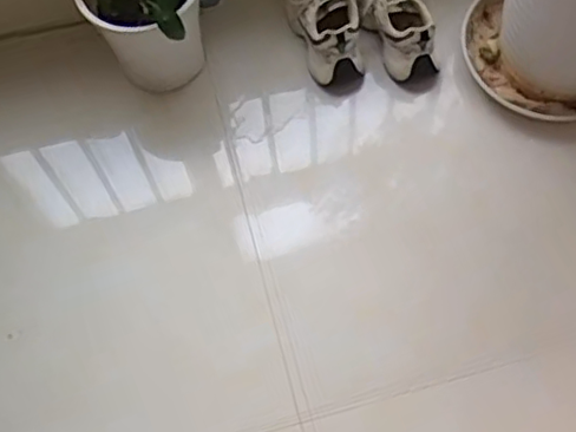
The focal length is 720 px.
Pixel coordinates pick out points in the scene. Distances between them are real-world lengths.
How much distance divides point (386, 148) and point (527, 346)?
3.832ft

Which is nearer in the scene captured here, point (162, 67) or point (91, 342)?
point (91, 342)

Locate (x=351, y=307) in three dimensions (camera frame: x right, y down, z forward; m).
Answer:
(0.112, 0.162, 1.256)

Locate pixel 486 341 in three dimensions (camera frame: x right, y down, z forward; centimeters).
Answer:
(32.7, 20.7, 115.1)

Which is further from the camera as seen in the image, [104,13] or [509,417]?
[104,13]

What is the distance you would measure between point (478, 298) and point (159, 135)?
701mm

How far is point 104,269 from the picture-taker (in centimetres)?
133.6

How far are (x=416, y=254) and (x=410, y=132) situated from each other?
916 mm

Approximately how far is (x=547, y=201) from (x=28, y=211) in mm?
1214

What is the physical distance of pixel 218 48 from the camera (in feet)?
4.89

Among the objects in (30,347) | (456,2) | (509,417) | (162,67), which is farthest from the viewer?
(456,2)

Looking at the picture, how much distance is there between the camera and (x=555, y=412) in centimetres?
107.1

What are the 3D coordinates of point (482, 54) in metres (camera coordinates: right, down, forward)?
(0.368, -0.305, 1.348)

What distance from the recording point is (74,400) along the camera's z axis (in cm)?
113.0

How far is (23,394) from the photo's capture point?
3.724 ft

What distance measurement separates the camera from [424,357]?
1.14 metres

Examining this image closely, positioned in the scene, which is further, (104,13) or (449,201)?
(449,201)

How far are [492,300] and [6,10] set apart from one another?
106.6 cm

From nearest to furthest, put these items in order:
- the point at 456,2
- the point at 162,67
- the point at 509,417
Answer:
the point at 509,417 < the point at 162,67 < the point at 456,2

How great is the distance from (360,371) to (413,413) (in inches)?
4.34

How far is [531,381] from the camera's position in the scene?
1090mm

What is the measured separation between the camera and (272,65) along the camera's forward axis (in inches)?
61.41

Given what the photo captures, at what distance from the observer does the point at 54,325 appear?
47.81 inches
